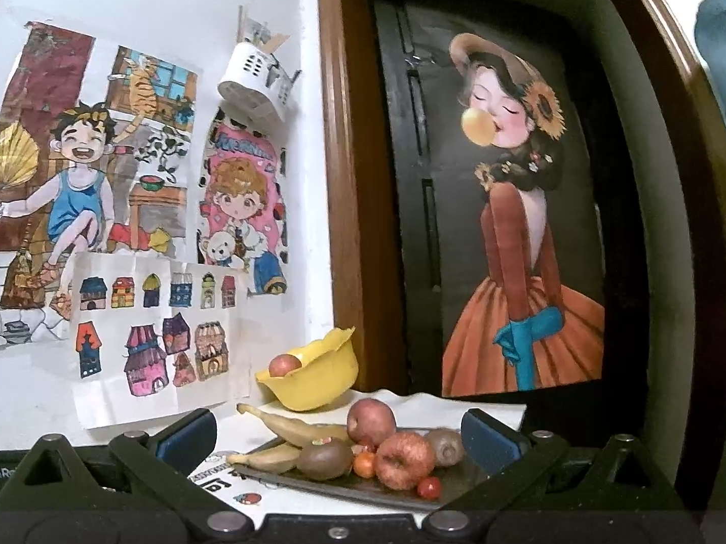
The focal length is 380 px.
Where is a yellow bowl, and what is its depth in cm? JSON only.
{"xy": [327, 373], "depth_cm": 67.6}
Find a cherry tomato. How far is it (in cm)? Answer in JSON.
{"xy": [428, 489], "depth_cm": 34.6}
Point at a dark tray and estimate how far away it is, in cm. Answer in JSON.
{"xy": [465, 475], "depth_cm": 38.3}
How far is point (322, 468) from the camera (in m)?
0.41
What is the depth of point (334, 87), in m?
0.86
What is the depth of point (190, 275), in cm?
63.5
